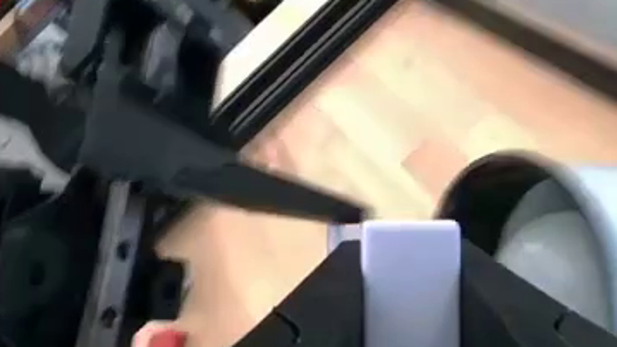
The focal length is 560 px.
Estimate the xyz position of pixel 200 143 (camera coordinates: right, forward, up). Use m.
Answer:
(-0.029, 0.155, 0.008)

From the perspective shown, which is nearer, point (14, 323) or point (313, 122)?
point (14, 323)

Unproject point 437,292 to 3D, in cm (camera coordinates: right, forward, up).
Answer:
(2.1, 8.8, -1.9)

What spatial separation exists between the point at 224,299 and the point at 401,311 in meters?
0.468

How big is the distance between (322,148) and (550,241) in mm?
374

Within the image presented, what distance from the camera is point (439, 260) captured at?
0.088 meters

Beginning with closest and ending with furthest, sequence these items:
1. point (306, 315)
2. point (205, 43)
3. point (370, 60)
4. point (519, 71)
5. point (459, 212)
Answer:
1. point (306, 315)
2. point (205, 43)
3. point (459, 212)
4. point (519, 71)
5. point (370, 60)

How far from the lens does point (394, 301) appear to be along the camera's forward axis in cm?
8.8

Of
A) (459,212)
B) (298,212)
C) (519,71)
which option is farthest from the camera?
(519,71)

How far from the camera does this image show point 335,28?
2.107 feet

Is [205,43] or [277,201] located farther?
[205,43]

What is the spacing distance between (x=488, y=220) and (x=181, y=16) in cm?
15.2

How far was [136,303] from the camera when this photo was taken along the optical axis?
0.185 metres

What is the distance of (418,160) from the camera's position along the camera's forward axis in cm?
48.3

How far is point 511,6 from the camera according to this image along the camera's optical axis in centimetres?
49.9

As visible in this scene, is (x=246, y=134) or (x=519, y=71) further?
(x=246, y=134)

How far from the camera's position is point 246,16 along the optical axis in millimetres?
2462

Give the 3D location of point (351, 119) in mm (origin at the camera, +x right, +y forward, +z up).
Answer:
(45, 566, 55)

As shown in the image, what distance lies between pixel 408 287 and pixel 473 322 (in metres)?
0.011

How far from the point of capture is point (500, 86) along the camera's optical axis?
0.471 m

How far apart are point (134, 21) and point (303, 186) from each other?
8.8 centimetres

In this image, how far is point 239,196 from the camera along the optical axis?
14.8 centimetres

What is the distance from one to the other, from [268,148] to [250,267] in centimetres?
14.3
